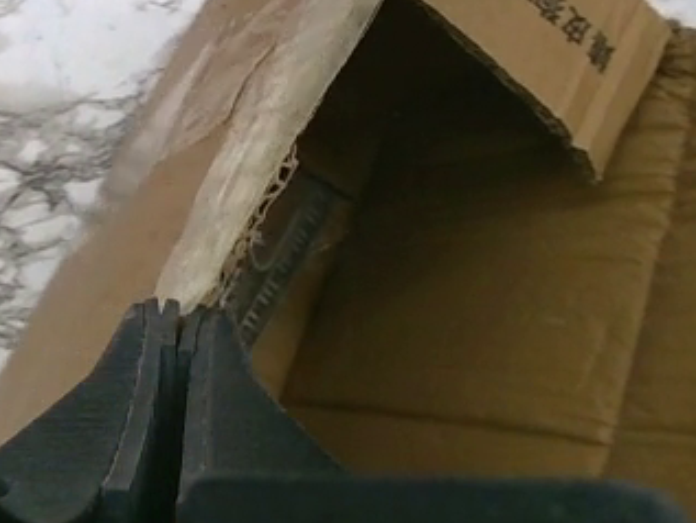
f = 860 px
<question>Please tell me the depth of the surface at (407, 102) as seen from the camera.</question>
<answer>397 mm</answer>
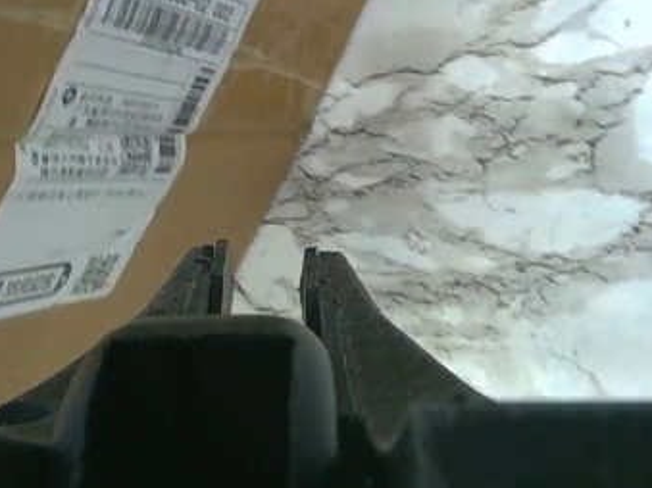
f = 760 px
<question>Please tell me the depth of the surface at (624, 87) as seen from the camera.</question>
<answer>272 mm</answer>
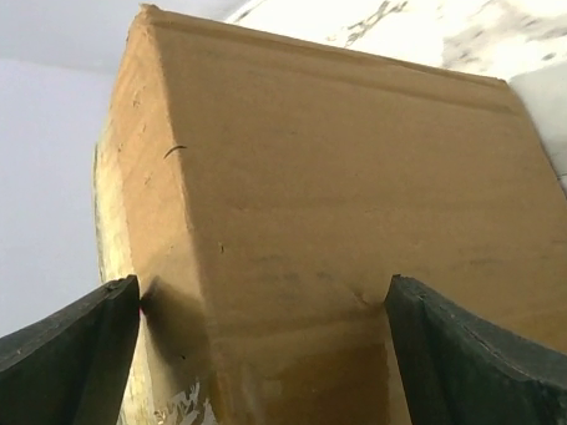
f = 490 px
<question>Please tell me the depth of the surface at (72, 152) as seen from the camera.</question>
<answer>833 mm</answer>
